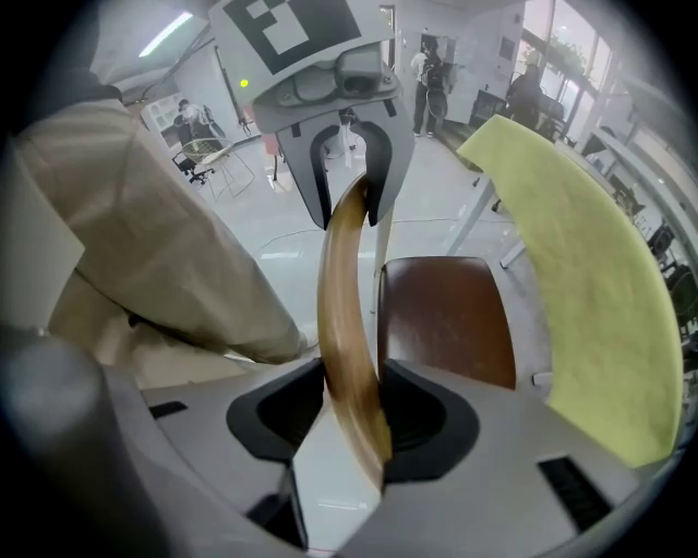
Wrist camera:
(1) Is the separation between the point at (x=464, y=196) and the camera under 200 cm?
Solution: yes
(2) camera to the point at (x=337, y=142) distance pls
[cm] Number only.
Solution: 162
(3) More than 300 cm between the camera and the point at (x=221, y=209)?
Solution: no
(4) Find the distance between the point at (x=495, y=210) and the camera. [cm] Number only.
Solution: 112
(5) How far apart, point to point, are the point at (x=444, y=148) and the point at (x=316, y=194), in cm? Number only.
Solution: 282
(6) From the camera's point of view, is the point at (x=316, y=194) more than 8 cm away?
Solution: yes
